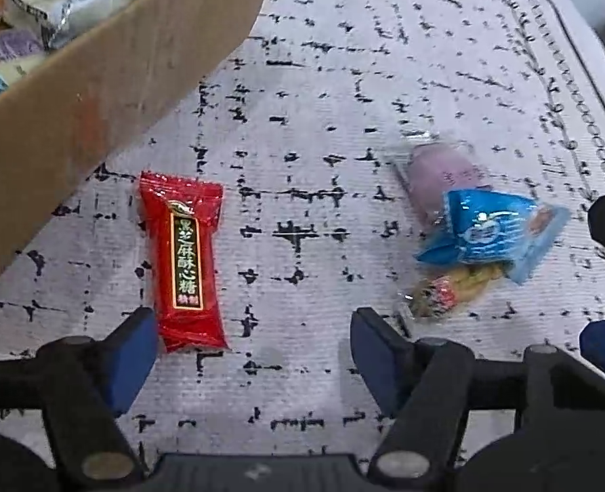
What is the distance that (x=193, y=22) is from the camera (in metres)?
0.159

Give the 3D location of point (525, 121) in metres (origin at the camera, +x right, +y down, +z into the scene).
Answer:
(0.150, -0.079, 0.305)

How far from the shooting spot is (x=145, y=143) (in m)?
0.209

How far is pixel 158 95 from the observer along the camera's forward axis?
0.184 metres

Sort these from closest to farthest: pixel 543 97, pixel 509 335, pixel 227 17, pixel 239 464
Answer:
1. pixel 239 464
2. pixel 227 17
3. pixel 509 335
4. pixel 543 97

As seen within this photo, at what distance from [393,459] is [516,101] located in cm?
30.6

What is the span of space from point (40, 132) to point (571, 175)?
30.7cm

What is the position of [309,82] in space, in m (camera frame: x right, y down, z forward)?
(0.005, -0.085, 0.253)

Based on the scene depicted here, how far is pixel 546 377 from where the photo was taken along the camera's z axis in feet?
0.277

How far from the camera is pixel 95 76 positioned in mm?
126

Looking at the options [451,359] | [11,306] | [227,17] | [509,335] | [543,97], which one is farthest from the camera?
[543,97]

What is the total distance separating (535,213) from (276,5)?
0.187 meters

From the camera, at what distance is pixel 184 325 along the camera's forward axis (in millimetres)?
174

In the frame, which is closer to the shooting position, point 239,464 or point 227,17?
point 239,464

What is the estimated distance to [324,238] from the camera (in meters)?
0.218

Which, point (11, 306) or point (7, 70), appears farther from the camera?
point (11, 306)

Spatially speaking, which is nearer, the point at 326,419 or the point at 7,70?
the point at 7,70

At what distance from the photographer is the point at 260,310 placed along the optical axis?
7.73 inches

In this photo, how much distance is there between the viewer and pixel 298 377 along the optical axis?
0.622ft

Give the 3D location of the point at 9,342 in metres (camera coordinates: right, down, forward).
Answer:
(-0.104, 0.037, 0.157)

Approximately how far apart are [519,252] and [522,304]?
0.148 feet

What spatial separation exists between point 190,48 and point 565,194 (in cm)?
24.0

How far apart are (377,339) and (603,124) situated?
0.323m
